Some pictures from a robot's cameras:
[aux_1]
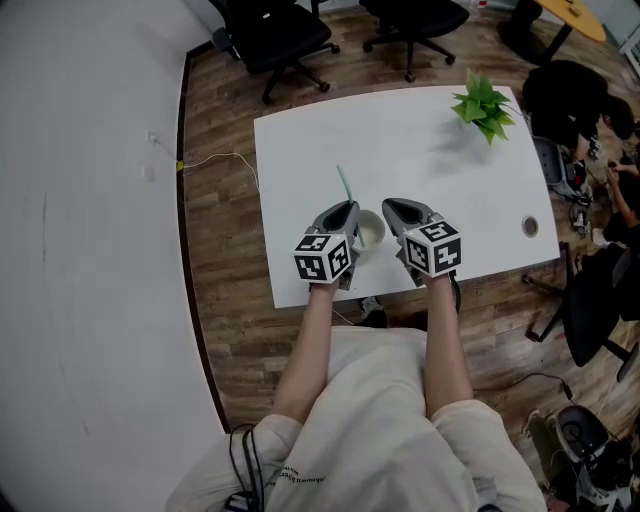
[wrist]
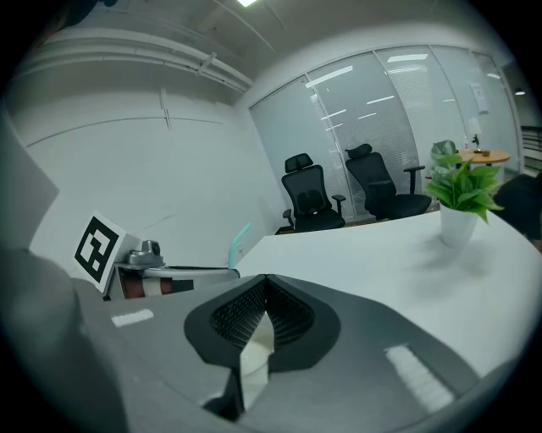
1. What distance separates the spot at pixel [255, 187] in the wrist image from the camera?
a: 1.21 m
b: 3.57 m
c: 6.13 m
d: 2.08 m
d: 2.08 m
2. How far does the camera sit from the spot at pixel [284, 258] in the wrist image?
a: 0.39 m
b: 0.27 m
a: 0.39 m
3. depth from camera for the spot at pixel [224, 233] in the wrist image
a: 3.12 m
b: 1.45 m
b: 1.45 m
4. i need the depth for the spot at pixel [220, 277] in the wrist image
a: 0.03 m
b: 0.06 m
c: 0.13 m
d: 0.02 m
c: 0.13 m
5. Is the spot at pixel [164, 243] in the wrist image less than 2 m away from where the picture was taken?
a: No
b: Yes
b: Yes
